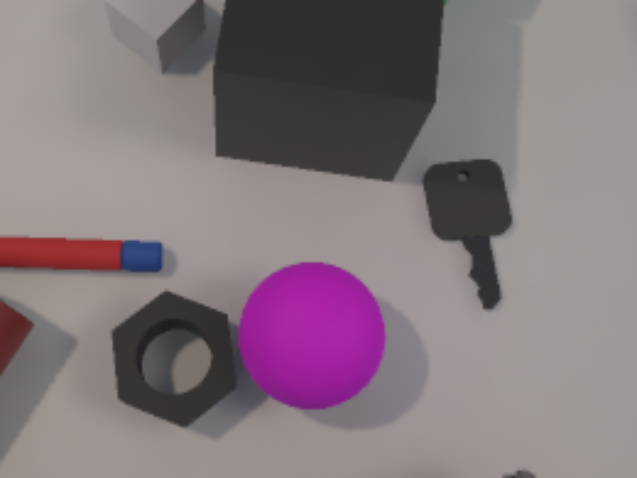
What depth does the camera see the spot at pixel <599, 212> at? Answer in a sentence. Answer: From where the picture was taken, the spot at pixel <599, 212> is about 26.3 cm away.
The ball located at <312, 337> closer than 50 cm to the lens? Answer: yes
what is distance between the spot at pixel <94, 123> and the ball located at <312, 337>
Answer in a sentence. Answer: A string stretched from the spot at pixel <94, 123> to the ball located at <312, 337> would measure 10.6 cm.
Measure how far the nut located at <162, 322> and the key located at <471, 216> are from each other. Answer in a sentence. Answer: From the nut located at <162, 322> to the key located at <471, 216> it is 10.0 cm.
